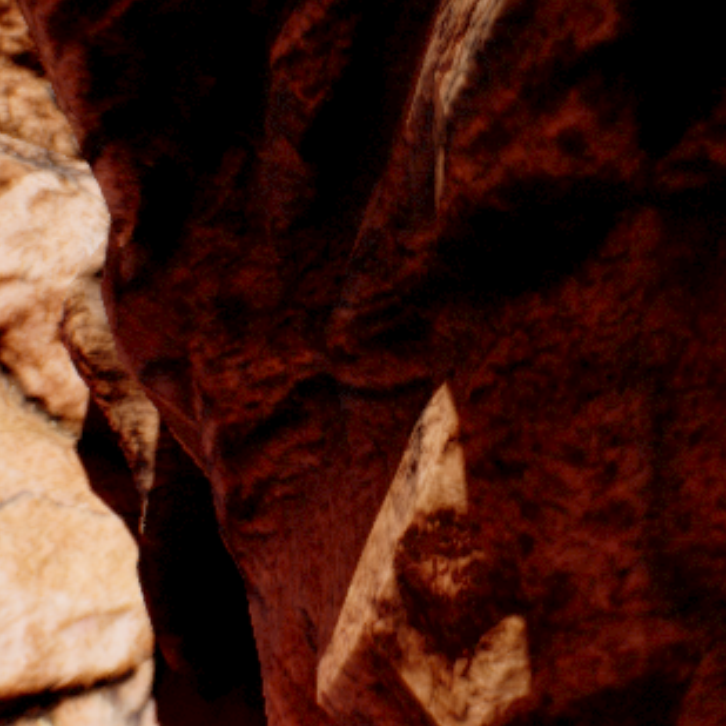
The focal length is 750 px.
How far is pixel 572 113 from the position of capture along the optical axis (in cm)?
240

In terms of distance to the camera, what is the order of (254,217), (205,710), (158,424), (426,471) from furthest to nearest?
(158,424) → (205,710) → (254,217) → (426,471)

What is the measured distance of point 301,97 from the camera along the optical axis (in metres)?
4.34

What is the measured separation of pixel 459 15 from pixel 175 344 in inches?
193

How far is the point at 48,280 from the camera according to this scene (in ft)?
47.5

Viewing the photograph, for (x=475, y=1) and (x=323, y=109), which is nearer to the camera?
(x=475, y=1)

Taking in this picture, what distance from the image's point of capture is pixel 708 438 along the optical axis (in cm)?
284

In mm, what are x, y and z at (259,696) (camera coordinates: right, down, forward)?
(-1155, 3907, 9901)

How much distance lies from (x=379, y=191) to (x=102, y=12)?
2658 mm

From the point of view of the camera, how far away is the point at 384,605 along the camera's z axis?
3554 millimetres

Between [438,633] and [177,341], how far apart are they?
4440 mm

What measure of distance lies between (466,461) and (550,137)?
139cm

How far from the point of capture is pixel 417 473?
350cm

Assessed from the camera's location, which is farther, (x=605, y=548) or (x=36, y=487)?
(x=36, y=487)

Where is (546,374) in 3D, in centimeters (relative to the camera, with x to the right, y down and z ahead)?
(73, 3, 293)

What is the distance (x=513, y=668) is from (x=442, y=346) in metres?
1.36

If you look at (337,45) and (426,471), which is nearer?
(426,471)

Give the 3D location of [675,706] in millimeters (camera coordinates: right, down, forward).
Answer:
(1272, 1356, 3115)

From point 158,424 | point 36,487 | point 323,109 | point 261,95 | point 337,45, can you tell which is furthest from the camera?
point 36,487

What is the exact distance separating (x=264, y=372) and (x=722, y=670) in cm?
340

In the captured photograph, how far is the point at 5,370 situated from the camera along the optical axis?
14092 millimetres

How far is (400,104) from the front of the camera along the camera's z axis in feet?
12.7

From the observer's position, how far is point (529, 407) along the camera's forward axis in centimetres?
298
